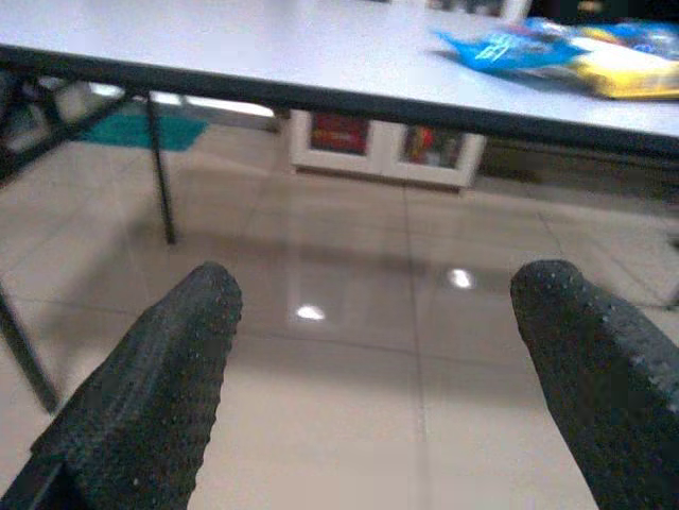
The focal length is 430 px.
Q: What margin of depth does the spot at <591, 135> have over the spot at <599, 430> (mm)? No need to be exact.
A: 338mm
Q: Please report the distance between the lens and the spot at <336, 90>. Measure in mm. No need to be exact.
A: 412mm
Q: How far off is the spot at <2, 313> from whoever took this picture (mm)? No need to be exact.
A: 673mm
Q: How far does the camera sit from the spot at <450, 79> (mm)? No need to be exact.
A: 474mm
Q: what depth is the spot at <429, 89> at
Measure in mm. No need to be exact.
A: 437mm
